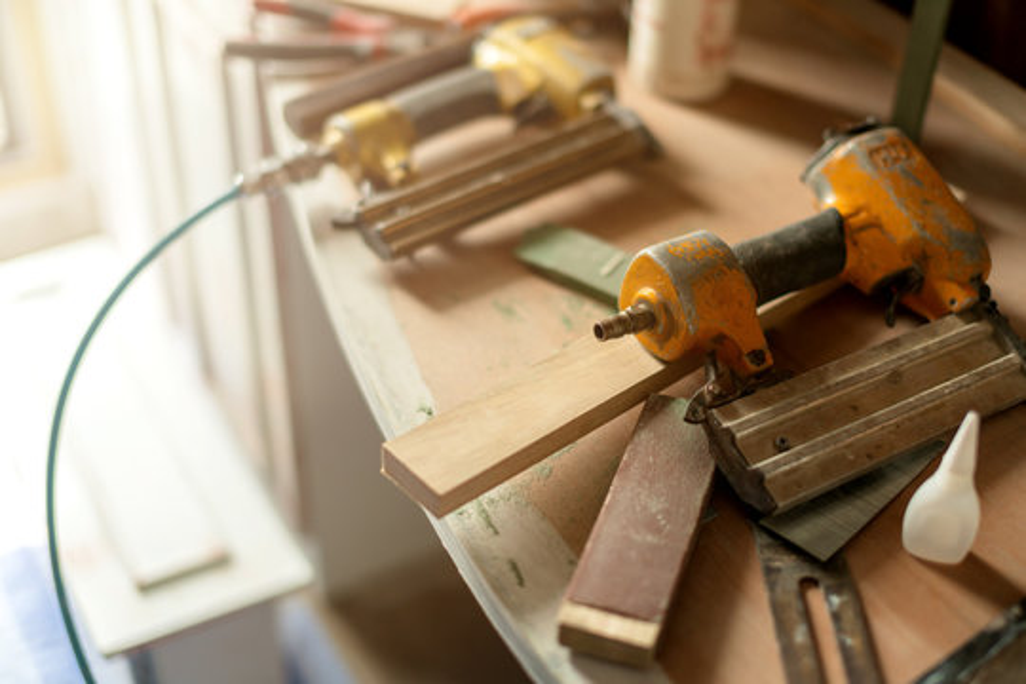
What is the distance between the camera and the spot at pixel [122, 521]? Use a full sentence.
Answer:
The spot at pixel [122, 521] sits 1348mm from the camera.
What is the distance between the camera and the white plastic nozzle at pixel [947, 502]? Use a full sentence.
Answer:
The white plastic nozzle at pixel [947, 502] sits 817mm from the camera.
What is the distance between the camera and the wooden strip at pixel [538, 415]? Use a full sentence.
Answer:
The wooden strip at pixel [538, 415] sits 885mm from the camera.
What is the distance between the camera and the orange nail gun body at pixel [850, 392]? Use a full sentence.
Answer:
The orange nail gun body at pixel [850, 392] sits 897mm from the camera.
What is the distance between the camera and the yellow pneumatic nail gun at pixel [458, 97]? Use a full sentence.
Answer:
The yellow pneumatic nail gun at pixel [458, 97] sits 1147mm from the camera.
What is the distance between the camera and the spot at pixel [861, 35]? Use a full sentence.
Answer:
The spot at pixel [861, 35] sits 1305mm from the camera.
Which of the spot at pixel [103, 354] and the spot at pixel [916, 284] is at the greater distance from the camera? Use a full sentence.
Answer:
Between the spot at pixel [103, 354] and the spot at pixel [916, 284], the greater distance from the camera belongs to the spot at pixel [103, 354].
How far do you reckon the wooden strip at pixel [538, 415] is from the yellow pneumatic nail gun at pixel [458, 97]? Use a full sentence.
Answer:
The 3D distance between the wooden strip at pixel [538, 415] and the yellow pneumatic nail gun at pixel [458, 97] comes to 347mm.
